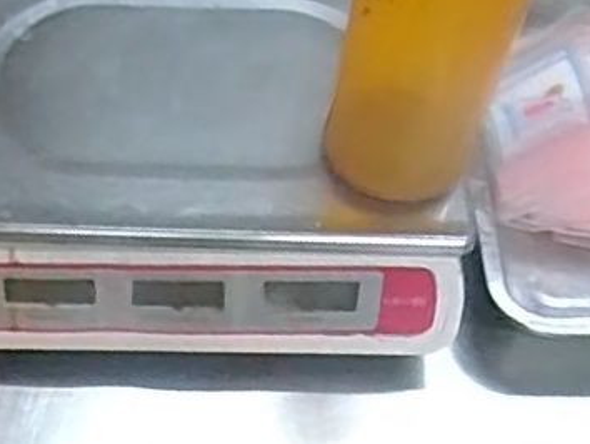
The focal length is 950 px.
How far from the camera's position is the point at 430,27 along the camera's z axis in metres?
0.460

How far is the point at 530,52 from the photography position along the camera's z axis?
2.287 ft

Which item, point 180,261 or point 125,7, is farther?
point 125,7

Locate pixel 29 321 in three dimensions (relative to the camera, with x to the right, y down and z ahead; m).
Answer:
(-0.155, 0.057, 0.543)

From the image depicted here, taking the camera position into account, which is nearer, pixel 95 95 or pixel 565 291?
pixel 95 95

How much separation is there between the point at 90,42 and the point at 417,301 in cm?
24.8

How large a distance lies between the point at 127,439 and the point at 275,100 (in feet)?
0.746

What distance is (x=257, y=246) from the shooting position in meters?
0.528

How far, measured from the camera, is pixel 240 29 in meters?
0.598

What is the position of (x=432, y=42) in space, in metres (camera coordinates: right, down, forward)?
(0.063, -0.083, 0.466)

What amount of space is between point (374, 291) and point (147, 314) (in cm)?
13.1

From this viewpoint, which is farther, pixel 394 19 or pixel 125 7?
pixel 125 7

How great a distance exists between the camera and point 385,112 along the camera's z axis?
1.624 ft

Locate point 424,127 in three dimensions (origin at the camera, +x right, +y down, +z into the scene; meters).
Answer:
(0.065, -0.047, 0.504)

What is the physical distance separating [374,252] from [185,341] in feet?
0.399

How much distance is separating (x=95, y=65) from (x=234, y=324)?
0.571 feet

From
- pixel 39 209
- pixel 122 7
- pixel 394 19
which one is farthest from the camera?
pixel 122 7

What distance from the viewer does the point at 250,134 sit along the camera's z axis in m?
0.597

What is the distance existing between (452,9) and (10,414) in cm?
33.0

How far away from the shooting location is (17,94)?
0.561 metres

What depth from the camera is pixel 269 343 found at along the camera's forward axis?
0.563 m

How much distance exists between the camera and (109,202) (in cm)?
52.5

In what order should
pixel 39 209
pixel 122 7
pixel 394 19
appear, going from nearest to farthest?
pixel 394 19 < pixel 39 209 < pixel 122 7
